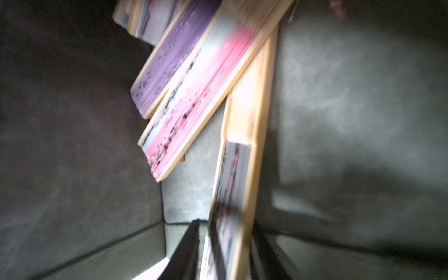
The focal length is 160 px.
**Question:** Where is the pink fan located at (194, 97) relative to my fingertips, in my own frame?
(A) 0.7 inches left, 2.6 inches down and 1.4 inches forward
(B) 0.7 inches left, 2.6 inches up and 1.4 inches forward
**Answer:** B

**Question:** Where is the bamboo folding fan located at (239, 174) relative to my fingertips, in my own frame?
(A) 0.3 inches right, 1.3 inches up and 0.2 inches forward
(B) 0.3 inches right, 1.3 inches down and 0.2 inches forward
**Answer:** A

**Question:** Where is the purple fan located at (169, 63) relative to my fingertips, in my own frame?
(A) 1.5 inches left, 3.3 inches down and 2.3 inches forward
(B) 1.5 inches right, 3.3 inches up and 2.3 inches forward
(C) 1.5 inches right, 3.3 inches down and 2.3 inches forward
(D) 1.5 inches left, 3.3 inches up and 2.3 inches forward
**Answer:** D

